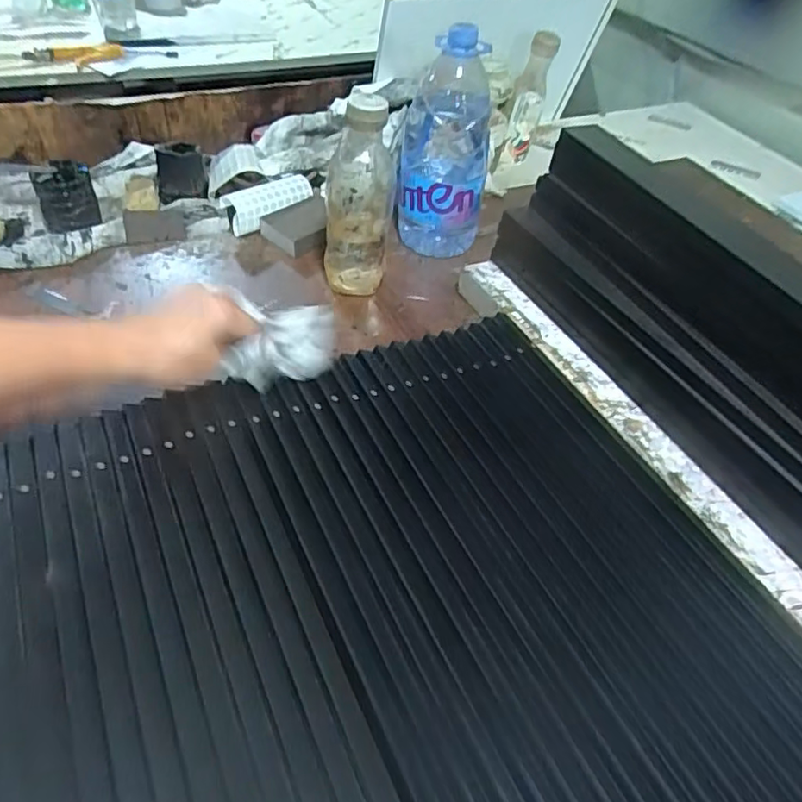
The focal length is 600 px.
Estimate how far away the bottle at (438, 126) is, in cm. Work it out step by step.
Edge pixels: (461, 23), (431, 256)
Real size: about 27.7 cm
Size in the image = sqrt((461 - 431)^2 + (256 - 23)^2) = 235 px
Distance = focal length * real size / size in the image = 600 * 27.7 / 235 = 70.7 cm
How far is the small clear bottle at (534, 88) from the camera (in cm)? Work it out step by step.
Edge pixels: (546, 30), (510, 162)
Real size: about 21.1 cm
Size in the image = sqrt((546 - 510)^2 + (162 - 30)^2) = 137 px
Distance = focal length * real size / size in the image = 600 * 21.1 / 137 = 92.4 cm
